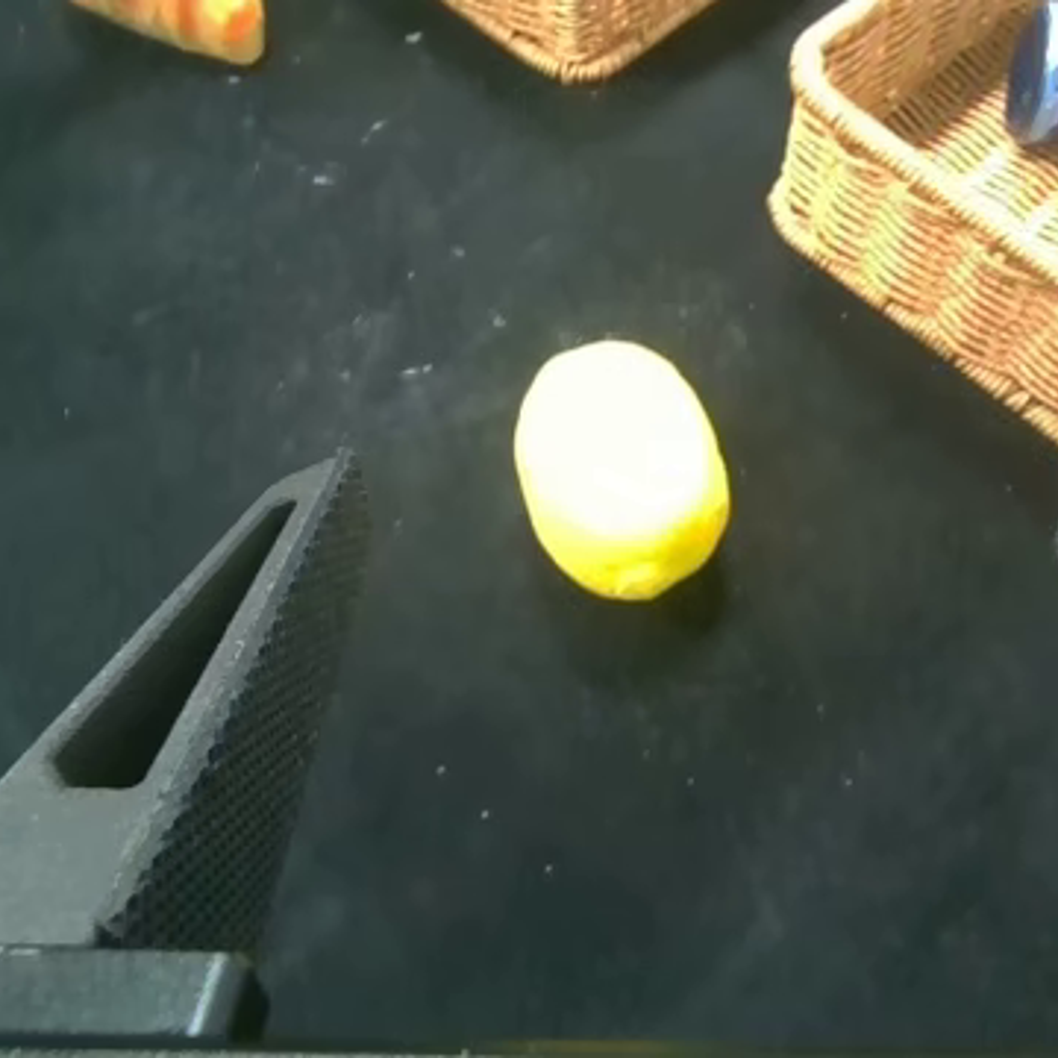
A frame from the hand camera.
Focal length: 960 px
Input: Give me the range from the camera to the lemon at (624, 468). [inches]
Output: The lemon at (624, 468) sits about 10.7 inches away.
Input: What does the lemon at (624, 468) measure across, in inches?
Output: I'd say 2.3 inches.
